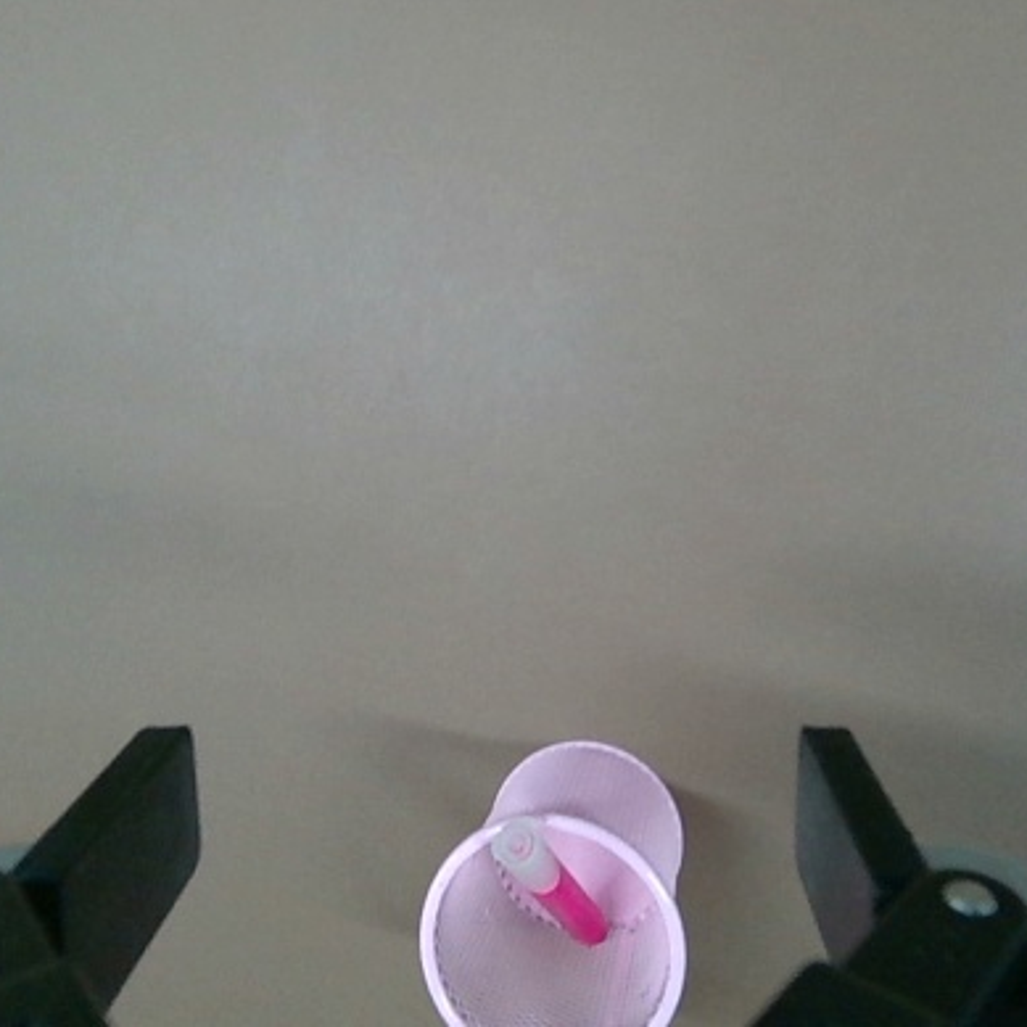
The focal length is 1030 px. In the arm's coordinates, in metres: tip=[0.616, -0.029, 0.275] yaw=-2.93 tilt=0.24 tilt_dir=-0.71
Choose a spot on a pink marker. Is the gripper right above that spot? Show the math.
Pink marker: at (521, 854)
Spot straight below the gripper: (636, 615)
Offset right in the image ≈ -0.030 m
Offset up in the image ≈ -0.065 m
Image right, in the arm's axes = (cos(yaw), sin(yaw)) = (cos(-2.93), sin(-2.93)) = (-0.978, -0.210)
Image up, in the arm's axes = (-sin(yaw), cos(yaw)) = (0.210, -0.978)
Move = offset right × image right + offset up × image up = -0.030 × (-0.978, -0.210) + (-0.065) × (0.210, -0.978) = (0.016, 0.070) m
New position = tip + move = (0.616, -0.029) + (0.016, 0.070) = (0.632, 0.041) m
Length of the move = √(0.016² + 0.070²) = 0.072 m
Lined up (within 0.02 m)? 0.072 ≥ 0.02, so no
